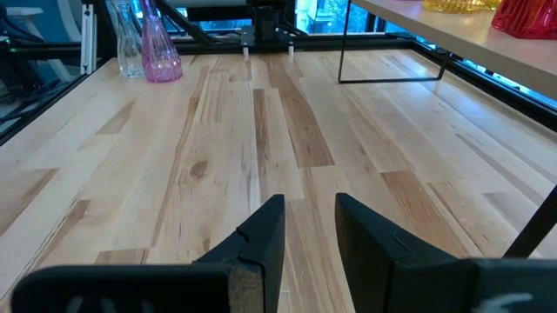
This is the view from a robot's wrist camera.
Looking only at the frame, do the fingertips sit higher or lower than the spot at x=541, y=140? lower
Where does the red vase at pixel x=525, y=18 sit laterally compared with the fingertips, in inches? 6.8in right
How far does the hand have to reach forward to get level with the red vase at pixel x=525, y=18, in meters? 0.140m
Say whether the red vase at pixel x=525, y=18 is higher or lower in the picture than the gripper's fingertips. higher
